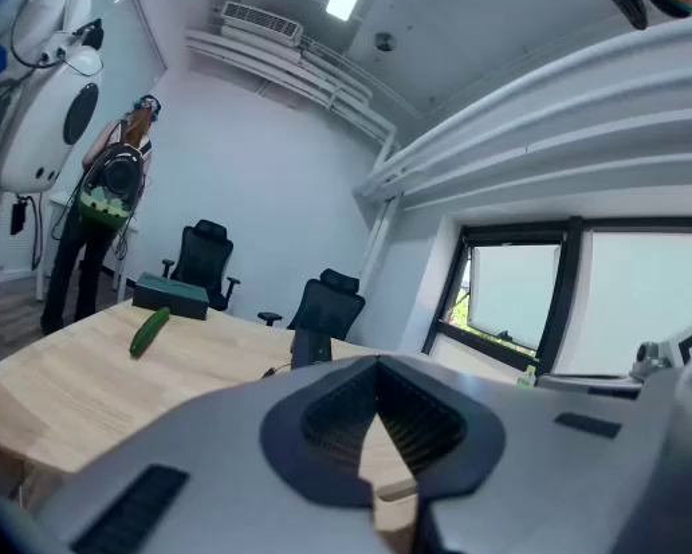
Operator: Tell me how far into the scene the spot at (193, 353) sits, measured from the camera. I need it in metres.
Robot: 0.43m
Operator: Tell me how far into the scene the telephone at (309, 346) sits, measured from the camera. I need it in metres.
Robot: 0.58m
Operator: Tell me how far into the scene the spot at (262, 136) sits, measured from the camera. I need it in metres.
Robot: 1.85m
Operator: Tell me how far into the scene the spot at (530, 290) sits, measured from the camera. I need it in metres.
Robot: 1.06m
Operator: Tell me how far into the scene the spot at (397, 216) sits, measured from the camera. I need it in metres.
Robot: 2.19m
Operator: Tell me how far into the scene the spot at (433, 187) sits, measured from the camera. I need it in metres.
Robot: 1.56m
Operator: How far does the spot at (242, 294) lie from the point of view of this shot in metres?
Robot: 2.04m
